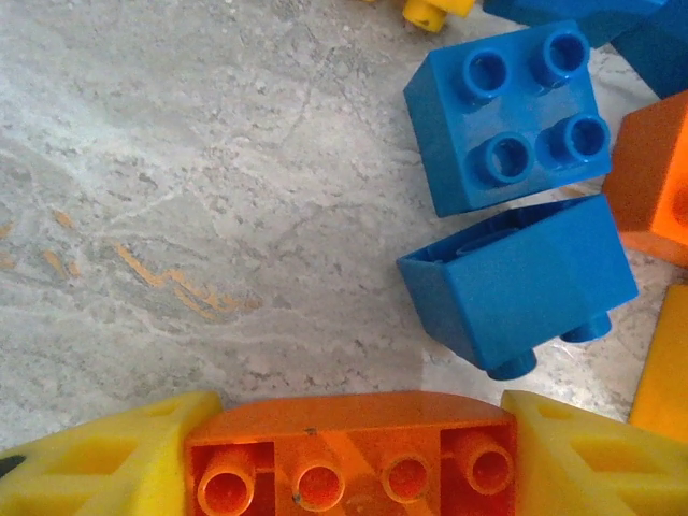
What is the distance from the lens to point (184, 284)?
0.304ft

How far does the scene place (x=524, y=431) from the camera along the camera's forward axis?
0.258 feet

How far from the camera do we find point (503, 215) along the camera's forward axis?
0.321ft

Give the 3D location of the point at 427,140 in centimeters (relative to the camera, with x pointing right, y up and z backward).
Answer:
(1.7, 2.6, -9.1)

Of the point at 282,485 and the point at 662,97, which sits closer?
the point at 282,485

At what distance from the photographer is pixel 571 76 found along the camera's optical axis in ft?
0.26

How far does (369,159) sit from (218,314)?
49mm

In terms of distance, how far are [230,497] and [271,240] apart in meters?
0.05

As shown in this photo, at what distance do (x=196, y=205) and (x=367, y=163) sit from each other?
3.9cm

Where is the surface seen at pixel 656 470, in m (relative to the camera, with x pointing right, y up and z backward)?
(0.047, -0.032, -0.064)

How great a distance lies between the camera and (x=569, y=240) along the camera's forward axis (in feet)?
0.23

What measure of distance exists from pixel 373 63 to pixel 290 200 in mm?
37

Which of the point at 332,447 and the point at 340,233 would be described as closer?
the point at 332,447

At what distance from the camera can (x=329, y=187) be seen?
9.6cm

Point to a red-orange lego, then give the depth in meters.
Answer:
(348, 445), 0.072 meters

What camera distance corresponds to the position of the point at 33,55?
8.8cm

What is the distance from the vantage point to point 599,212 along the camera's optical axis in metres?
0.07
